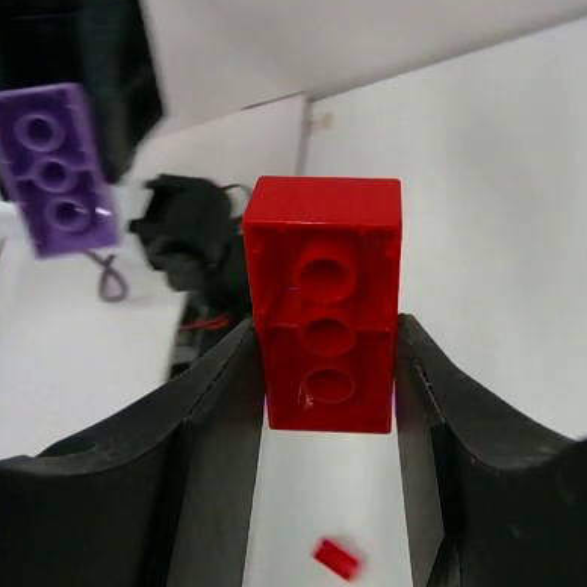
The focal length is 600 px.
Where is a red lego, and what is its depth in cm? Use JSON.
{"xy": [324, 236], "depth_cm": 12.3}
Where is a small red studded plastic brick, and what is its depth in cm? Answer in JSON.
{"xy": [335, 557], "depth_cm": 41.9}
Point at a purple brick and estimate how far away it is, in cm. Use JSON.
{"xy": [38, 130], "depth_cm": 21.1}
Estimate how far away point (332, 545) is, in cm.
42.5
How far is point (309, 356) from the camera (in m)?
0.139
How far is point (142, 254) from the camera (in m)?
0.524
